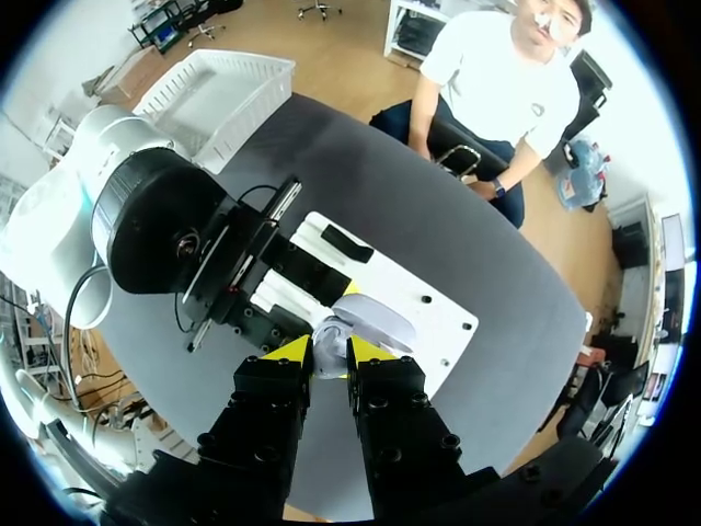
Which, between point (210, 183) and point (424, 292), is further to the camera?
point (424, 292)

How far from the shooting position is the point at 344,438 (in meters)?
0.271

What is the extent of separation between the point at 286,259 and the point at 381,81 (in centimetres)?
168.3

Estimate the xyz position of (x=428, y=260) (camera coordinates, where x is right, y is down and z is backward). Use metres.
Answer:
(0.130, 0.007, -0.314)

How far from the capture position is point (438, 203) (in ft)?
1.077

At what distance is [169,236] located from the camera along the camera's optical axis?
8.1 cm

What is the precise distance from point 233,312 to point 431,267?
269mm

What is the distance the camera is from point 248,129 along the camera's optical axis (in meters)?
0.330

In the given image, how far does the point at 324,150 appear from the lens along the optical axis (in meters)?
0.342

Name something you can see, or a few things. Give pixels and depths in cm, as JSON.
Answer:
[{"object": "earbud case", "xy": [348, 330], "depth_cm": 11.1}]

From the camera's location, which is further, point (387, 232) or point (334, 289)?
point (387, 232)

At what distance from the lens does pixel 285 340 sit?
0.422 ft

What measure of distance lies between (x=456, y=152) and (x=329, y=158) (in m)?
0.538

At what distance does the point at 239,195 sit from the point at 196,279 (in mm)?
249

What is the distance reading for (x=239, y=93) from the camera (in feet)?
1.216

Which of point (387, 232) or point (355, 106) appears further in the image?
point (355, 106)

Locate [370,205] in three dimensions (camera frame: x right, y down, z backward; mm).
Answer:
(47, -72, -327)

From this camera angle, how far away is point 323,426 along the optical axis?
27.5 centimetres
